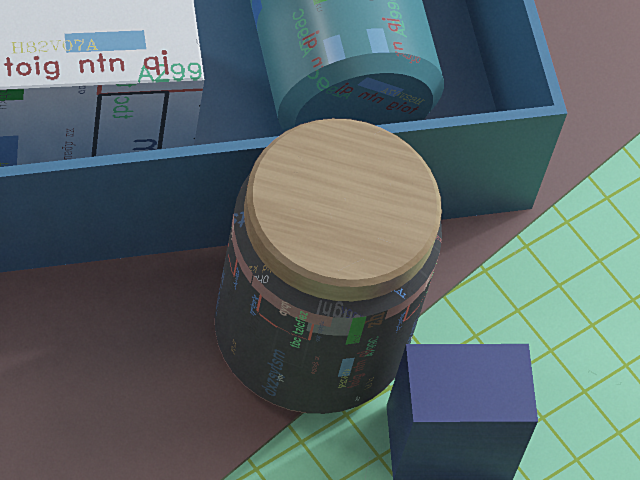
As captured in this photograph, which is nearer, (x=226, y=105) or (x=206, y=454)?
(x=206, y=454)

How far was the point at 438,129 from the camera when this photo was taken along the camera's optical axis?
1088 mm

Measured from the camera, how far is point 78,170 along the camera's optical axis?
3.473 ft

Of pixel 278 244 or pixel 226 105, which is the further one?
pixel 226 105

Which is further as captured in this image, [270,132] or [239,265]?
[270,132]

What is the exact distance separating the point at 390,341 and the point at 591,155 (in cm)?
16.9

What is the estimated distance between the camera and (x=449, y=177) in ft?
3.688

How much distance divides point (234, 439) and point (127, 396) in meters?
0.046

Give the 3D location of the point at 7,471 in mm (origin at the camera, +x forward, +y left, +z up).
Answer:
(1071, 122, -91)

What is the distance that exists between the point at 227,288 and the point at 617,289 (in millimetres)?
182

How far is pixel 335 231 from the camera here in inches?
40.17

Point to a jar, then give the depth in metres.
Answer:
(327, 265), 1.012 metres

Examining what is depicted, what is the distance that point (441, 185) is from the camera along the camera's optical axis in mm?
1128

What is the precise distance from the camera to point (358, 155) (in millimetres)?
1039

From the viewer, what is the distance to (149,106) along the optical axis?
1.093m

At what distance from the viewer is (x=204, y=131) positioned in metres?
1.158

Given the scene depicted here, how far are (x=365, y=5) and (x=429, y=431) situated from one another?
18.1cm

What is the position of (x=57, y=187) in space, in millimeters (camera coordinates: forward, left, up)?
(1066, 102, 20)
